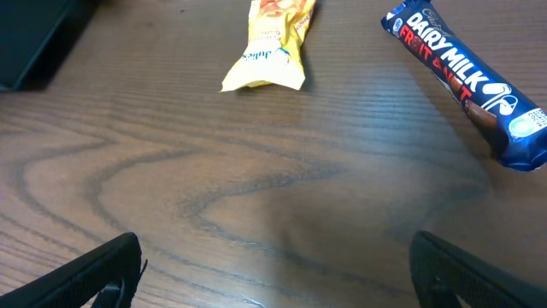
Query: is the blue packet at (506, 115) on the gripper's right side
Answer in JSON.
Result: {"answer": true}
